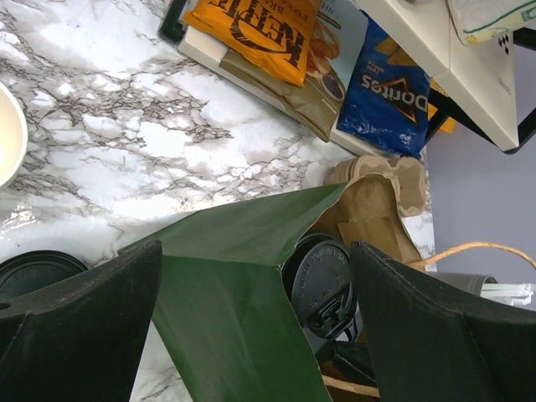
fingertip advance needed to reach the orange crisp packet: 34.0 cm.
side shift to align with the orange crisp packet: Left 1.6 cm.
